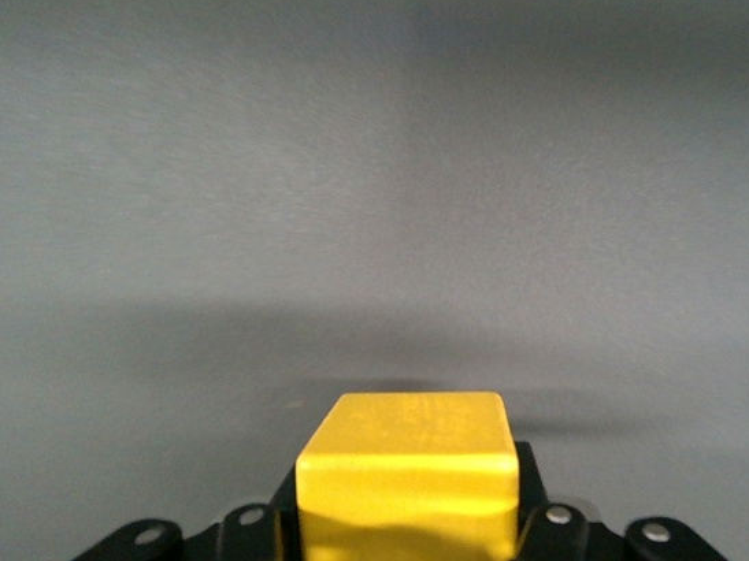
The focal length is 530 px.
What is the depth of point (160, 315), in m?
0.218
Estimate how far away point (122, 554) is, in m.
0.101
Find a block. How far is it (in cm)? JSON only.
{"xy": [407, 485], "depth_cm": 11.0}
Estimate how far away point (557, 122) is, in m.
0.209
